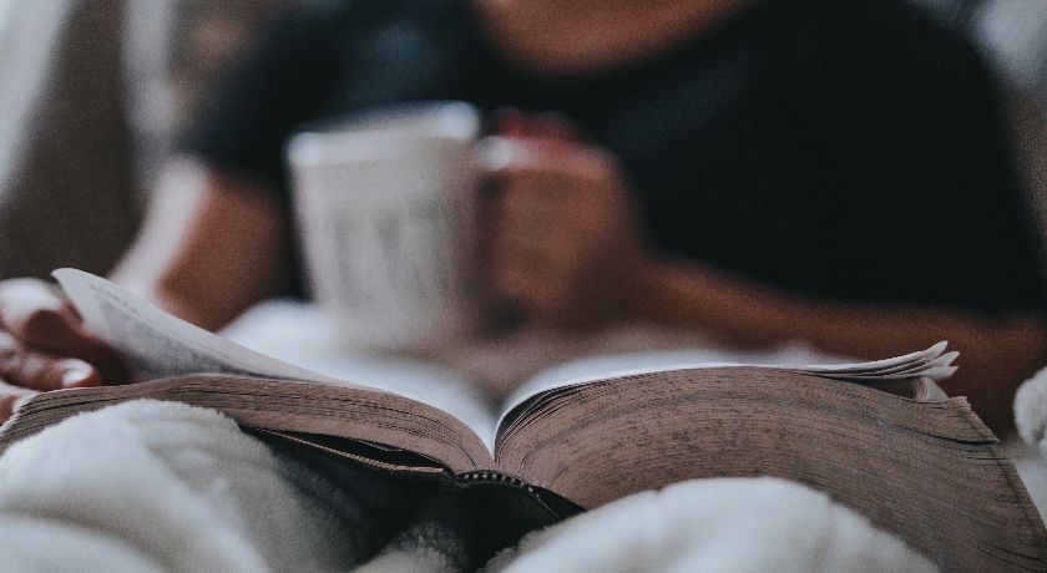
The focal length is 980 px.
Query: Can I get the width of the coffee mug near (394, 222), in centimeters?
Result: My estimate is 7.6 cm.
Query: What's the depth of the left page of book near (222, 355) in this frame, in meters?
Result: Depth: 0.265 m.
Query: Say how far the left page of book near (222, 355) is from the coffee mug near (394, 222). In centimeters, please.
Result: My estimate is 15.6 cm.
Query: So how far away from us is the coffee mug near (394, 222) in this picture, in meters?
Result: About 0.411 m.
